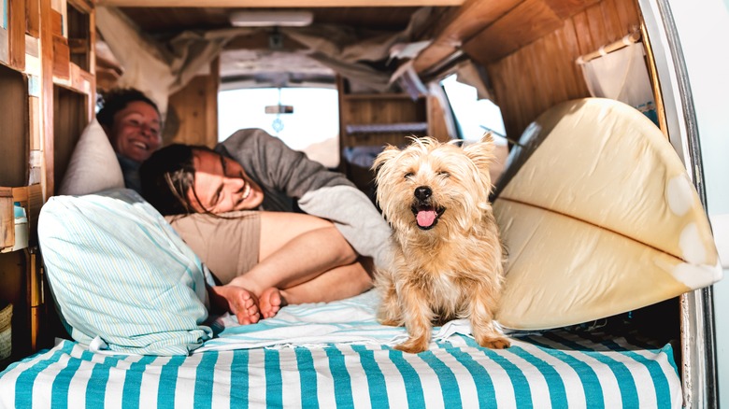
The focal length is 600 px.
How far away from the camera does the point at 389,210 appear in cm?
224

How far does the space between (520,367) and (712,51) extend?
1.15m

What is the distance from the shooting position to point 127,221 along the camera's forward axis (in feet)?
7.31

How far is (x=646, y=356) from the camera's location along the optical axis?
1.92m

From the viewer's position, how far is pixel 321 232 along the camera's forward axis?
9.75ft

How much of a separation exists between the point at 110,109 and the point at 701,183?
3.73 metres

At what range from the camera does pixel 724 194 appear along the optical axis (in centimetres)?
181

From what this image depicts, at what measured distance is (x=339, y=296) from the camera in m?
2.99

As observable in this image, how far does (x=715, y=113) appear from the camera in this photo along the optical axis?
1.84 meters

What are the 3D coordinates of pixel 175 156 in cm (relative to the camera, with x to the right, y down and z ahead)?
(-101, -26, 319)

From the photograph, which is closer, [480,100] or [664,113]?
[664,113]

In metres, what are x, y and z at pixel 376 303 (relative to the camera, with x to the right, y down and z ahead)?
(0.05, 0.46, 2.80)

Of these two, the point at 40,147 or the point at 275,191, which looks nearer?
the point at 40,147

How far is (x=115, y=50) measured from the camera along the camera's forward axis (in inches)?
175

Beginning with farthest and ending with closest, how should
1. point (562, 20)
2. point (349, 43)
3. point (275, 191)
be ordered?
1. point (349, 43)
2. point (275, 191)
3. point (562, 20)

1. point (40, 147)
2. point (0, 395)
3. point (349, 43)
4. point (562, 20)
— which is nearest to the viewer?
point (0, 395)

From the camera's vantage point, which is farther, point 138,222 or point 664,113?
point 138,222

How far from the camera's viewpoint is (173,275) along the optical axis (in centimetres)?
213

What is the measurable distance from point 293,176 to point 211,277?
0.93 m

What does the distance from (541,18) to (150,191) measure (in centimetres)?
218

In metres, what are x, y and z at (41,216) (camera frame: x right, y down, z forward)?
(-1.07, 0.04, 1.97)

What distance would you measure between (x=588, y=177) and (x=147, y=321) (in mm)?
1621

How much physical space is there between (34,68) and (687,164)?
7.27 ft
